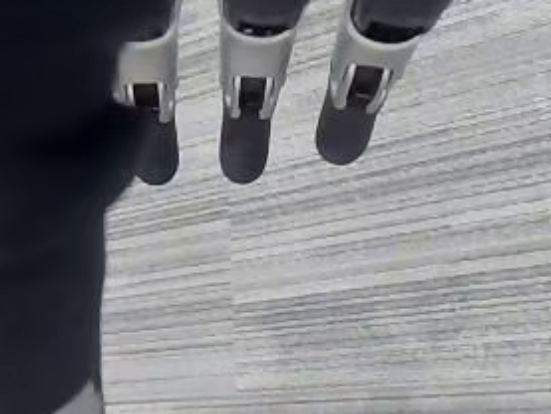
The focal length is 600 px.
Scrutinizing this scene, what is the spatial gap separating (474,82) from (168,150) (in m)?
0.52

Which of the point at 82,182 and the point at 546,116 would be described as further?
the point at 546,116

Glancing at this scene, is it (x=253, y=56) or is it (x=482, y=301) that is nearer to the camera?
(x=253, y=56)

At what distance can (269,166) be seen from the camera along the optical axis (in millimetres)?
695

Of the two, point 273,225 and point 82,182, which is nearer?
point 82,182

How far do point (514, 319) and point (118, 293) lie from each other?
0.43 m

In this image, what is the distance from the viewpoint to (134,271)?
71.5 cm

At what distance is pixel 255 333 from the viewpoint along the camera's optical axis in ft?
2.06

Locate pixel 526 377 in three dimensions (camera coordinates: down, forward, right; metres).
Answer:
(0.148, 0.537, 0.215)

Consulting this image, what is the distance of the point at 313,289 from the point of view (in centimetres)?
62.4

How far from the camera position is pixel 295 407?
23.13 inches

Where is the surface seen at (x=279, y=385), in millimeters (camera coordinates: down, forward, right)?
(181, 600, 5)

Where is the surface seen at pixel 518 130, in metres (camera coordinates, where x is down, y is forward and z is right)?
(-0.066, 0.614, 0.219)

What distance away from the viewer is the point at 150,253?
71.6 centimetres

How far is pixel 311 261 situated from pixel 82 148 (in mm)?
592

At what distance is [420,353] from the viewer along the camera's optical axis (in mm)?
569

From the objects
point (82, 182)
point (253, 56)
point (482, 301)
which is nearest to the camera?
point (82, 182)

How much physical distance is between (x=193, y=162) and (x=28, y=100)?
70.0 centimetres

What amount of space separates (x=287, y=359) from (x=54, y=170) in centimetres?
58.2

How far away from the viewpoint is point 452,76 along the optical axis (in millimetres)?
657

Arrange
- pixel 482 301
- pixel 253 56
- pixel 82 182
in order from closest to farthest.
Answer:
1. pixel 82 182
2. pixel 253 56
3. pixel 482 301

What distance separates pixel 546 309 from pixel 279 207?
27.4 centimetres

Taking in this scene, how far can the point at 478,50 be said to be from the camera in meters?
0.66
